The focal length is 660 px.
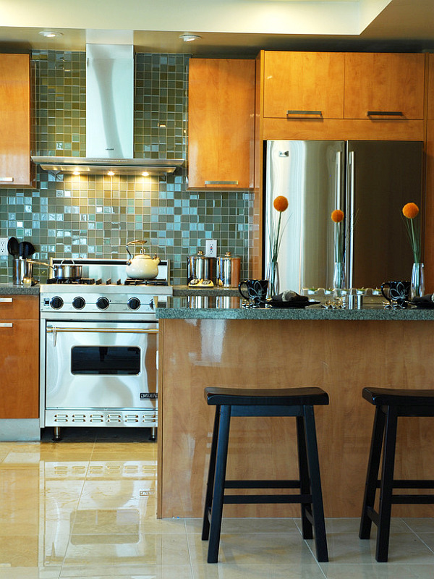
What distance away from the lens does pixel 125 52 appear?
4469 mm

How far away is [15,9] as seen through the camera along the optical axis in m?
4.13

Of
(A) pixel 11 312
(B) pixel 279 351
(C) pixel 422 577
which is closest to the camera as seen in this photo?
(C) pixel 422 577

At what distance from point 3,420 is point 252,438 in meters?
1.95

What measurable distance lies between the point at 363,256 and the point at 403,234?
290 millimetres

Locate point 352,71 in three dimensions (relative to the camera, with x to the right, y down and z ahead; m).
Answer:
(0.87, -1.40, 4.27)

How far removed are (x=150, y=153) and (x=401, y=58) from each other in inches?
71.4

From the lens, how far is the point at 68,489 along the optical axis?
3195 millimetres

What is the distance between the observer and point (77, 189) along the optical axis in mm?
4824

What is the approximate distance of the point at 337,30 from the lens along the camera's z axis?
4.20 m

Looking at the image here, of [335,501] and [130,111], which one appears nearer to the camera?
[335,501]

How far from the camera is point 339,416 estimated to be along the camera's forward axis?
286 centimetres

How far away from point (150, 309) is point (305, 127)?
60.2 inches

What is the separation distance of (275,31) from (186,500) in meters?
2.92

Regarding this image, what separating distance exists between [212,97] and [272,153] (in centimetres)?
62

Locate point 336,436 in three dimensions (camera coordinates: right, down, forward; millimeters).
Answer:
(515, 633, 2859)

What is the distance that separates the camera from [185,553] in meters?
2.50

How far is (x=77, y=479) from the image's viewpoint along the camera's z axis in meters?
3.35

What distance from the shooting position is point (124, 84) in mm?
4465

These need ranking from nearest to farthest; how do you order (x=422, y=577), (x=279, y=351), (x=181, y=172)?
(x=422, y=577) < (x=279, y=351) < (x=181, y=172)

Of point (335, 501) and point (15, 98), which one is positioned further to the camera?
point (15, 98)

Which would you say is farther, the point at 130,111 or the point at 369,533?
the point at 130,111

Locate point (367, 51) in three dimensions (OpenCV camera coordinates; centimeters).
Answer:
(104, -164, 459)
